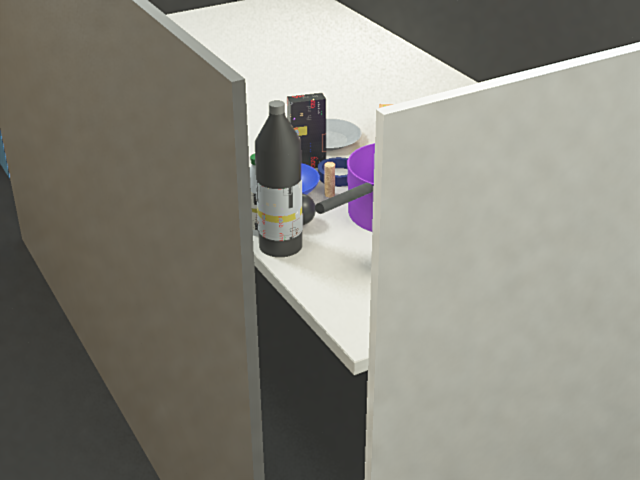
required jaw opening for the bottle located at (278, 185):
0.3 ft.
